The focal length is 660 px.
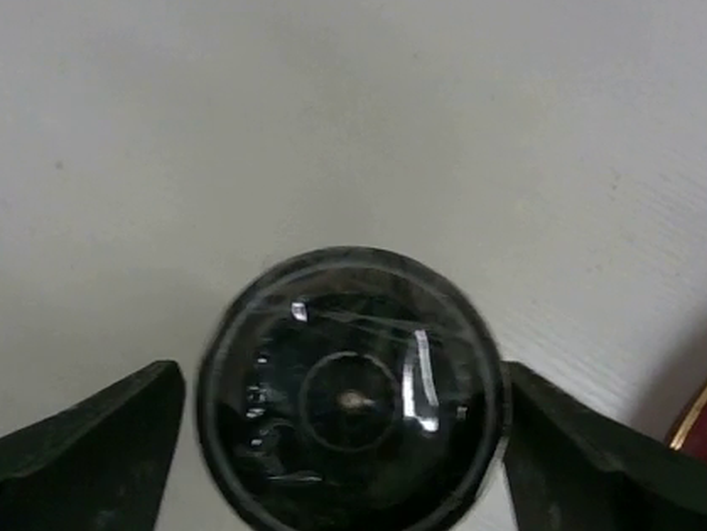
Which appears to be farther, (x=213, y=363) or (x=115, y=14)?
(x=115, y=14)

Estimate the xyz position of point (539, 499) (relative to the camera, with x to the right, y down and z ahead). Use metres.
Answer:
(0.020, 0.026, 0.070)

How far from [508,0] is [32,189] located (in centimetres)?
21.8

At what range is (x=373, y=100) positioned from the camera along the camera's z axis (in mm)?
283

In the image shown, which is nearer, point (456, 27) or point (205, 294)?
point (205, 294)

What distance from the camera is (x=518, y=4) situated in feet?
0.967

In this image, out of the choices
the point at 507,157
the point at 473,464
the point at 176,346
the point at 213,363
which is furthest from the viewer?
the point at 507,157

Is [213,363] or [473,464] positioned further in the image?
[213,363]

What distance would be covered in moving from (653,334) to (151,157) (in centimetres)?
21.9

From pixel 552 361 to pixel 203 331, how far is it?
140mm

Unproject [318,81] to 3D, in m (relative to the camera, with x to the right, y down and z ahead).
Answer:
(-0.015, -0.078, 0.284)

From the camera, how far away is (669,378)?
10.37 inches

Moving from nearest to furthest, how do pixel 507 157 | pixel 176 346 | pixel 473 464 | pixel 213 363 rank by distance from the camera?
pixel 473 464 < pixel 213 363 < pixel 176 346 < pixel 507 157

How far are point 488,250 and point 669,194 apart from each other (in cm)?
8.2

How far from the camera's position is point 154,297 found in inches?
10.32

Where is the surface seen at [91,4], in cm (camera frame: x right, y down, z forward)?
(-11.2, -11.2, 28.7)

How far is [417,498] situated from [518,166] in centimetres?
18.9

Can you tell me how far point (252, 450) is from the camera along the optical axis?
12.2cm

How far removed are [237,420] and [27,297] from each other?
0.174m

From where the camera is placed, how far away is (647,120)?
286 mm

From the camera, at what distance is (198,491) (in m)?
0.107

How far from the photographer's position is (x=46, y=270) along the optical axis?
10.35 inches

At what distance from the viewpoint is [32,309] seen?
26.0 centimetres
